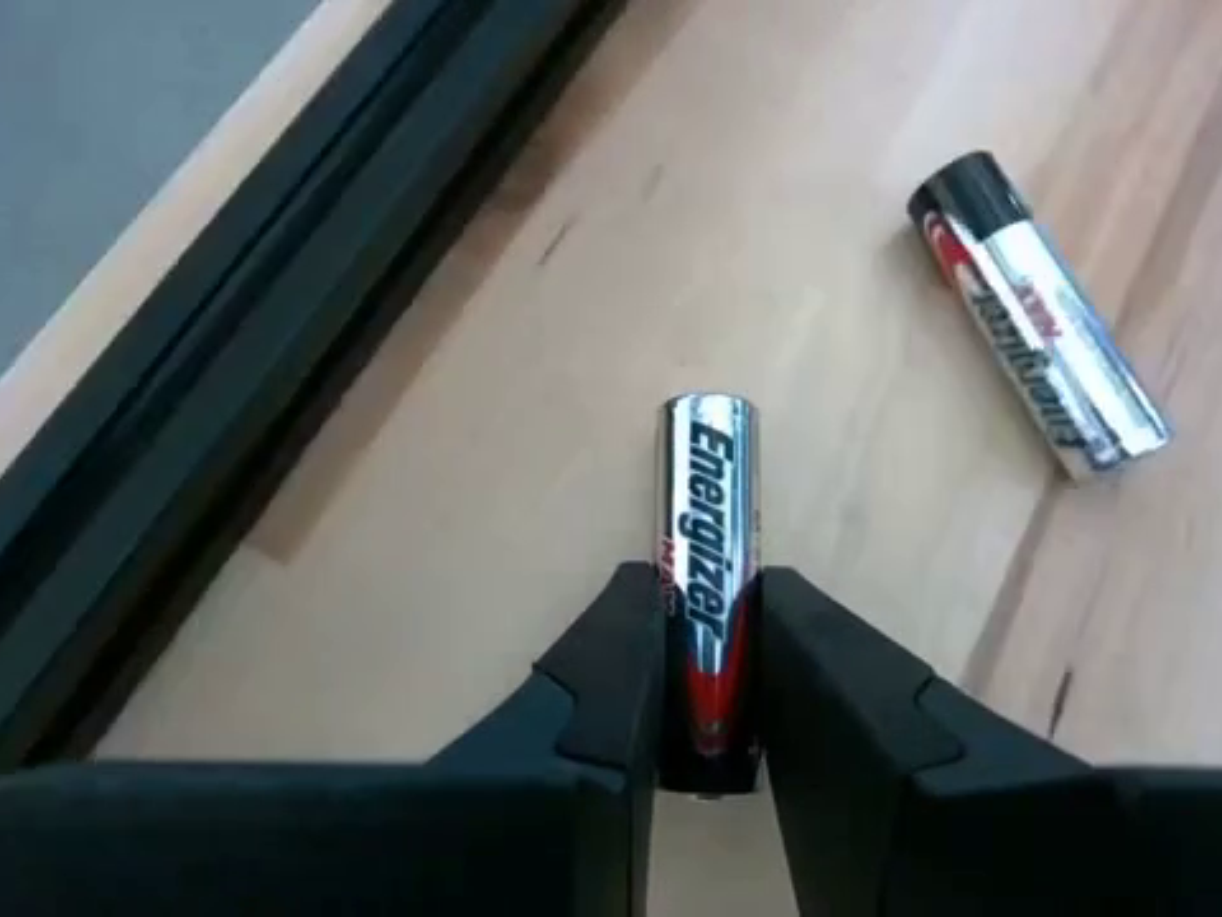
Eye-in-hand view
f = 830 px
Input: Hey, could you tell me where the battery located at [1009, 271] sits relative to the gripper camera? Give me x, y, z in metres, with the axes defined as x right, y down, z forward.
Output: (0.049, -0.025, 0.107)
